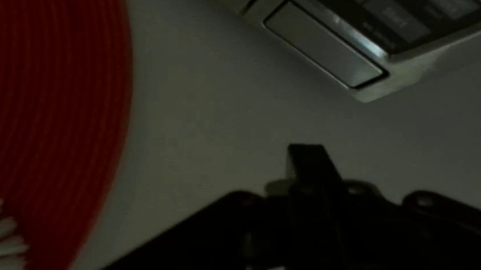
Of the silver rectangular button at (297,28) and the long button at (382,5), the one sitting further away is the silver rectangular button.
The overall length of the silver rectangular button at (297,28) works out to 6.1 cm.
